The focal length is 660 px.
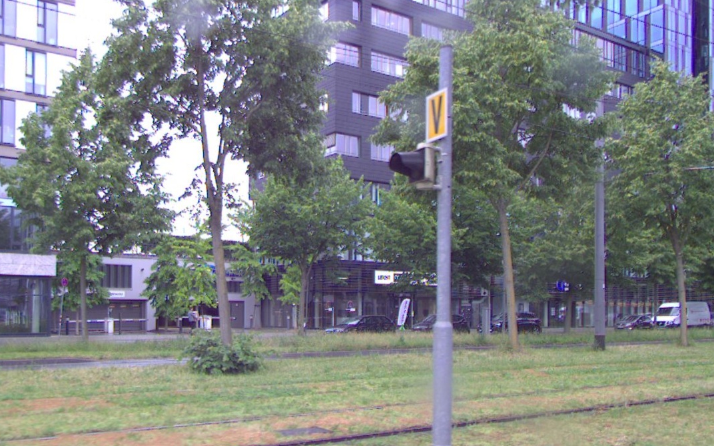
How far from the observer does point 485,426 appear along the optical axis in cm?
751

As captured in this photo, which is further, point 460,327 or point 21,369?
point 460,327

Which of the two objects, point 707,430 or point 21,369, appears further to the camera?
point 21,369

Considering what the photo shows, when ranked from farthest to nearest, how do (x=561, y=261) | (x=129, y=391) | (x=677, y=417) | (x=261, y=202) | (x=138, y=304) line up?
(x=138, y=304), (x=561, y=261), (x=261, y=202), (x=129, y=391), (x=677, y=417)

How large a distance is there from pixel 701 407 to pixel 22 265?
112 ft

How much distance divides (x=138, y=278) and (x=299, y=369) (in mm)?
39004

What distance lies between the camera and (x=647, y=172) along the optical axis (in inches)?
1024

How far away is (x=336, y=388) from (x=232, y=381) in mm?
1989

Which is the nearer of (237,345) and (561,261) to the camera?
(237,345)

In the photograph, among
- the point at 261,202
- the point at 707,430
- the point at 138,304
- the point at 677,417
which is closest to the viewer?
the point at 707,430

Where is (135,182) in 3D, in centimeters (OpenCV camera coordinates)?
(-855, -155, 2474)

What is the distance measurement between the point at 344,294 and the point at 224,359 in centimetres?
3944

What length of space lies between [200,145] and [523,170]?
1108 centimetres

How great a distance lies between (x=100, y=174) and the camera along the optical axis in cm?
2161

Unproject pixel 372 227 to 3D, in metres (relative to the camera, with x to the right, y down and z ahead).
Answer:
(0.71, 0.25, 33.95)

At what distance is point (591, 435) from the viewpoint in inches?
280

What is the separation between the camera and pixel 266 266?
51.0 meters

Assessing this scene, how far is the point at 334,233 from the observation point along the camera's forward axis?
95.2 feet

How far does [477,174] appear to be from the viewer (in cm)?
1938

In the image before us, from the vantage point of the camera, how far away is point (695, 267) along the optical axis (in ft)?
176

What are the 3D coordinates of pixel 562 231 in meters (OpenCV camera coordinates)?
(12.00, 0.64, 41.37)

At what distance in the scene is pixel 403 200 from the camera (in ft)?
107

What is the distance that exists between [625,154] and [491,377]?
1605 cm
